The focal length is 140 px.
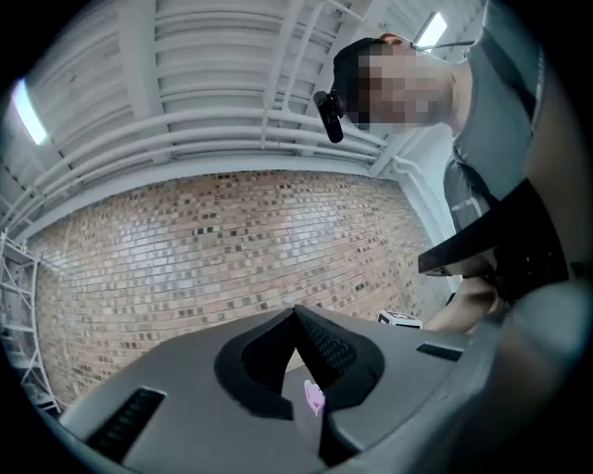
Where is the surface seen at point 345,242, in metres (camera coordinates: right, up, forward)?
(0.461, -0.083, 1.283)

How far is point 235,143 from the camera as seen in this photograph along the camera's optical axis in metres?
1.325

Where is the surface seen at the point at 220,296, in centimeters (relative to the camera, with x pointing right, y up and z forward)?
(-47.6, -40.1, 77.7)

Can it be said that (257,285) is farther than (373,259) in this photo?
No

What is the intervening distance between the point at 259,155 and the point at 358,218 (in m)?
1.437

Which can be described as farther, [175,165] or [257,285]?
[175,165]

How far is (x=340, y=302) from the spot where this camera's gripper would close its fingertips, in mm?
1027

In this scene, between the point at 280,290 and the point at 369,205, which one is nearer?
the point at 280,290

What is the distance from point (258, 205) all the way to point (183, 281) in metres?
0.854

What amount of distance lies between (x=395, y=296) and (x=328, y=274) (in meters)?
0.761

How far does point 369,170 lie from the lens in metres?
2.306

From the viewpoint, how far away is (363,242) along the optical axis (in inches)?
53.52

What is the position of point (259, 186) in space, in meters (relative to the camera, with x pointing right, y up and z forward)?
(-0.371, 0.478, 1.358)

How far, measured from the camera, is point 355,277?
1.115 m

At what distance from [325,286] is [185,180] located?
165.1 centimetres

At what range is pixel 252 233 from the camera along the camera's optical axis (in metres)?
1.068

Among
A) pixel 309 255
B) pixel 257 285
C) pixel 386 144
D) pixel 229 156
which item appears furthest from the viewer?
pixel 386 144

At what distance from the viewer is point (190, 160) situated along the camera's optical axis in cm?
127.4

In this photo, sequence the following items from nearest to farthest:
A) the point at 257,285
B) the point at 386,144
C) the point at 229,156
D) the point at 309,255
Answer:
the point at 257,285 < the point at 309,255 < the point at 229,156 < the point at 386,144

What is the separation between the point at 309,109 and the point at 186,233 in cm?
181.2

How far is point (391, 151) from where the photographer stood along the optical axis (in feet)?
6.110

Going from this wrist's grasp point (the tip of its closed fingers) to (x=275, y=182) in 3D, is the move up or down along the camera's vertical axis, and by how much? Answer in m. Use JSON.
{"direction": "up", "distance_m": 0.600}

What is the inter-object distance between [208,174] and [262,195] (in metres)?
0.648

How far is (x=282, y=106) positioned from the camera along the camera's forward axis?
120.5cm

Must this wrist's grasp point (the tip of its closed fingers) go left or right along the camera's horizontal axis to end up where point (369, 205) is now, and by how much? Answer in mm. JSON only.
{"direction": "right", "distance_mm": 977}

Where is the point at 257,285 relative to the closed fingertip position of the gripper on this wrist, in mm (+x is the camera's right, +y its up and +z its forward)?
(-269, -295, 768)

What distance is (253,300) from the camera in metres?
0.824
